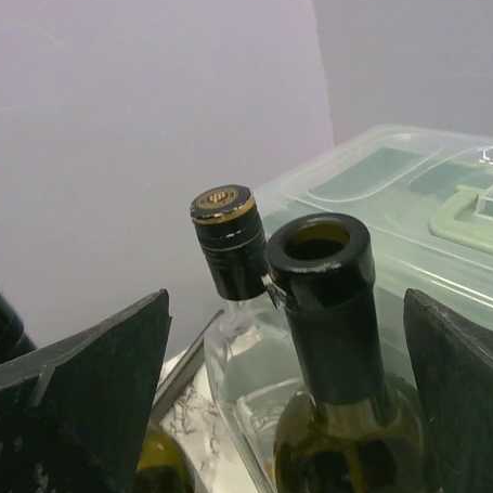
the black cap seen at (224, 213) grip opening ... 0.027 meters.
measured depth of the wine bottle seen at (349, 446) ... 0.147 meters.
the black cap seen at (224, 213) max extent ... 0.051 meters.
